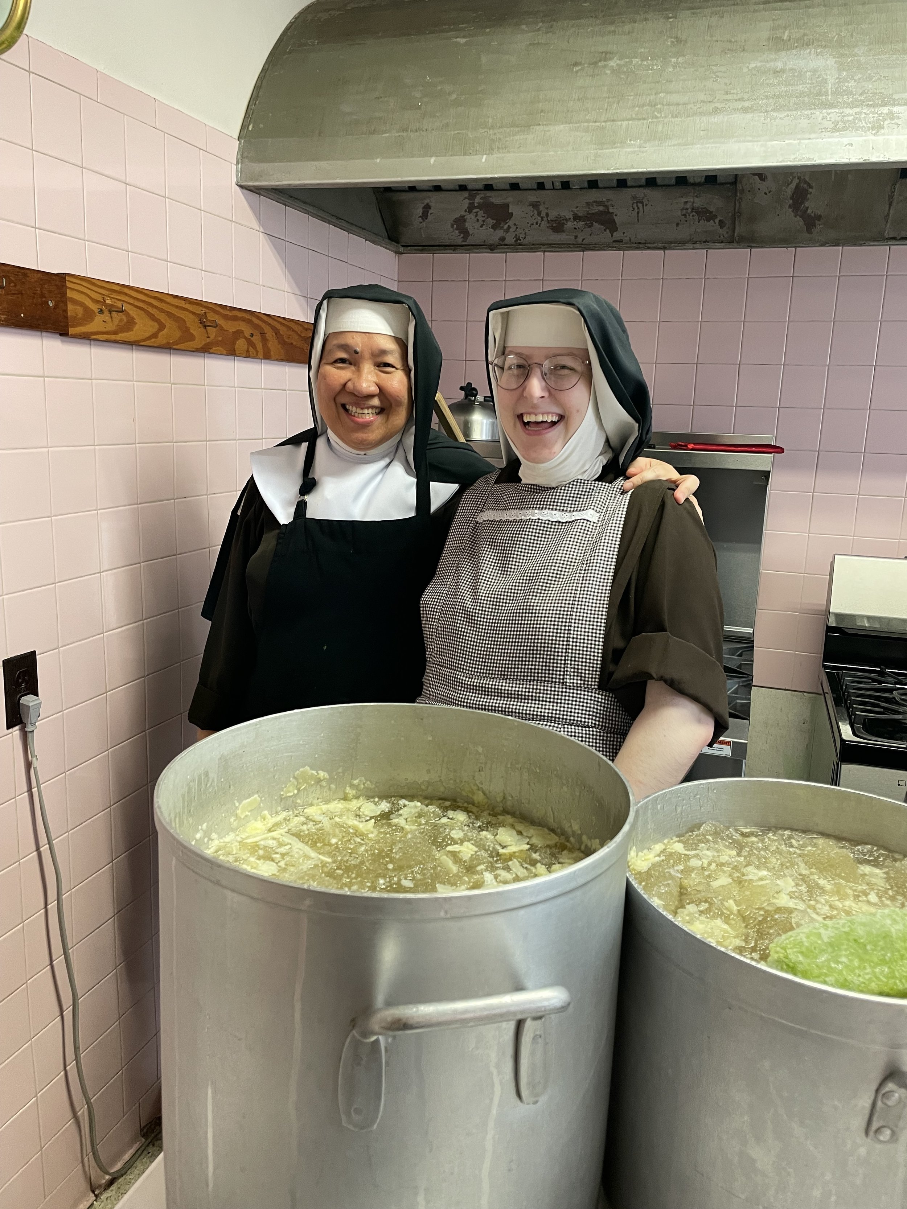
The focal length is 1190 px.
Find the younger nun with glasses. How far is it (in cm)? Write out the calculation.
Location: (579, 558)
Opposite edges: (536, 296), (637, 797)
Span in the image = sqrt((637 - 536)^2 + (797 - 296)^2) = 511 px
Actual span: about 64.8 cm
Depth = focal length * actual span / span in the image = 1190 * 64.8 / 511 = 150.9 cm
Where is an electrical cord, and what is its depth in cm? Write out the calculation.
Location: (30, 726)
Opposite edges: (23, 696), (114, 1179)
Span in the image = sqrt((114 - 23)^2 + (1179 - 696)^2) = 491 px
Actual span: about 75.5 cm
Depth = focal length * actual span / span in the image = 1190 * 75.5 / 491 = 183.0 cm
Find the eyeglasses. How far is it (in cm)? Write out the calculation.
Location: (550, 370)
Opposite edges: (492, 373), (589, 363)
Span in the image = sqrt((589 - 492)^2 + (373 - 363)^2) = 98 px
Actual span: about 12.8 cm
Depth = focal length * actual span / span in the image = 1190 * 12.8 / 98 = 155.4 cm
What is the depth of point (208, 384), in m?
2.257
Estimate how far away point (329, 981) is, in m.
0.854
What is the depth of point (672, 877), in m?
1.047
